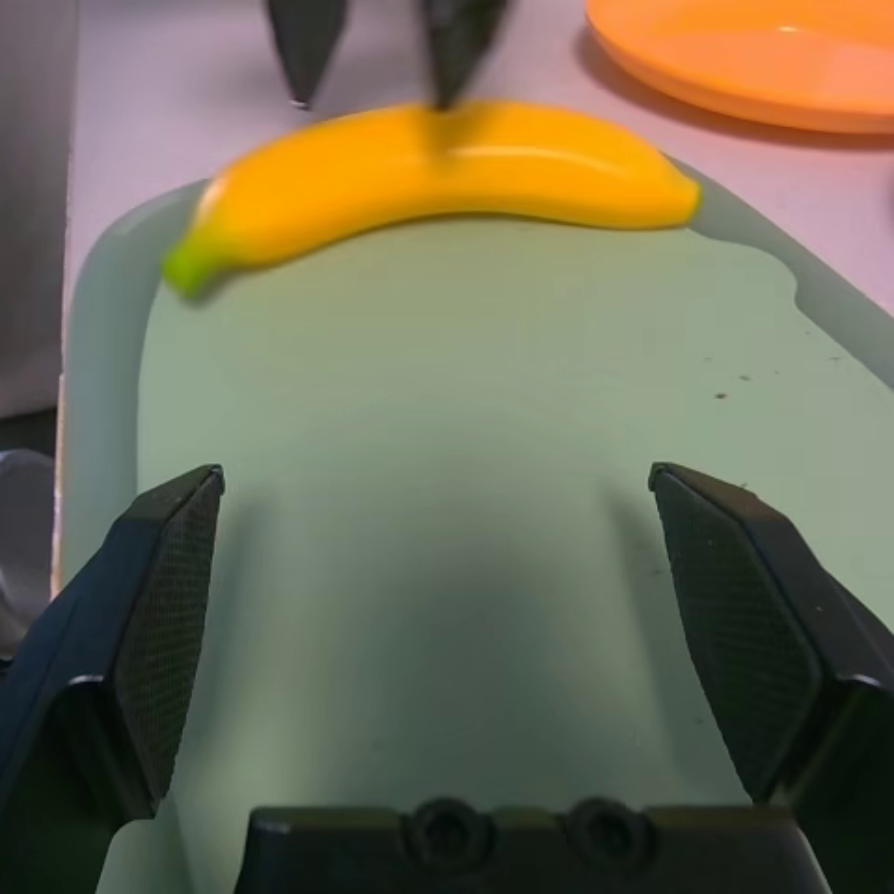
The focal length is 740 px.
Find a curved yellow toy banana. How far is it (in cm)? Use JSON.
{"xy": [339, 177], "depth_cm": 22.0}
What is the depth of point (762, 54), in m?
0.313
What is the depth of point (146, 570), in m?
0.094
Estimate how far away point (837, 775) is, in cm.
7.9
